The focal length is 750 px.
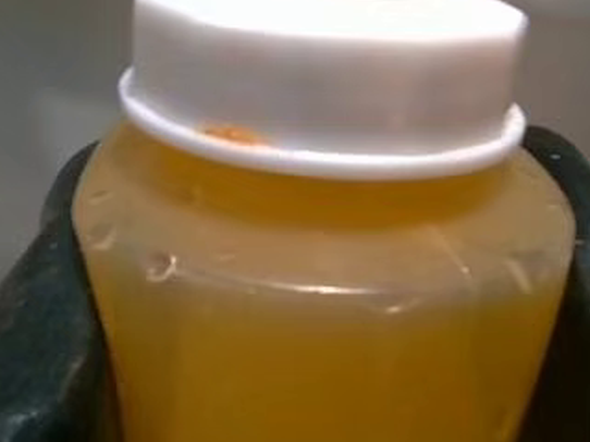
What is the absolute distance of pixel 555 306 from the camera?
0.213 ft

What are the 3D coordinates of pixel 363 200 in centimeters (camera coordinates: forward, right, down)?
(5.9, 0.5, -0.2)

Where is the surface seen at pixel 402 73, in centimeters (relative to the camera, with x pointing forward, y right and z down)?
(5.6, 0.8, -1.1)

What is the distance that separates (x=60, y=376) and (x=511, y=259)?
0.04 meters

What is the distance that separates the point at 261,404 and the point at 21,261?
0.96 inches

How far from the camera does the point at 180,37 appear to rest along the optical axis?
0.06m

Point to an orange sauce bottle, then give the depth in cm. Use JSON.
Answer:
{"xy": [320, 389], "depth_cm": 5.9}

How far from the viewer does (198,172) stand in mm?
61

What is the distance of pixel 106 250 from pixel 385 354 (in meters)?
0.02

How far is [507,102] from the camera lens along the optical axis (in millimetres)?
64

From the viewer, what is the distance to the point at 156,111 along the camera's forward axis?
0.06 meters

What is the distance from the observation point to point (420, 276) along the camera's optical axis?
0.06 m

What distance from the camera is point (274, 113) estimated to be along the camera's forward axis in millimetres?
57

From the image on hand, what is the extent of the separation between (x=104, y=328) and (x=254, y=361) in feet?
0.04

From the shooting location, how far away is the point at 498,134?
6.4 centimetres
